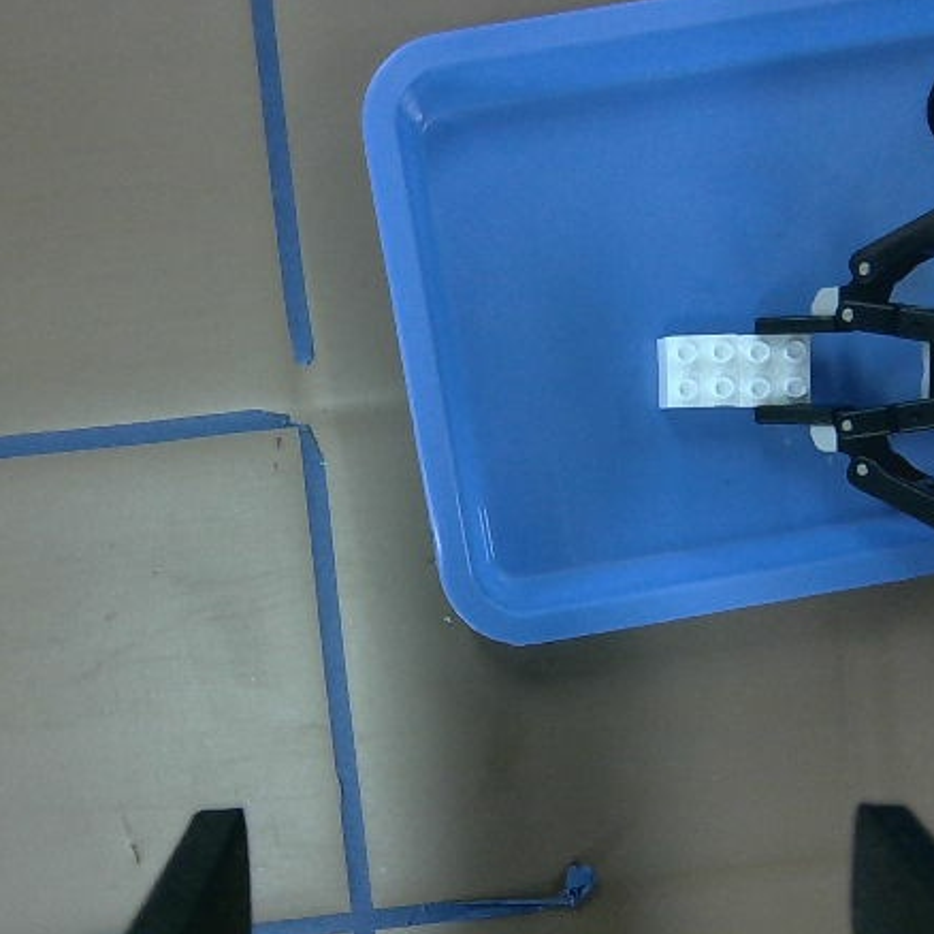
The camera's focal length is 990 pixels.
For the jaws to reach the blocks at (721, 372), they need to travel 3.7 inches right, 2.7 inches up and 11.2 inches forward.
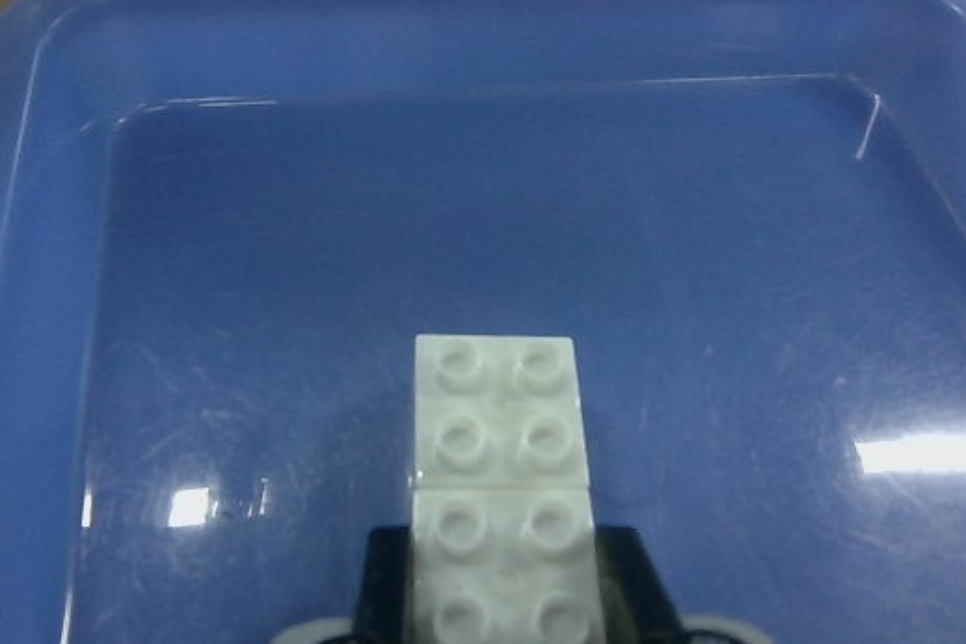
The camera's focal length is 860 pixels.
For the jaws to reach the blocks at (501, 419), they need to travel 0.0 inches left, 1.2 inches up and 0.3 inches forward.
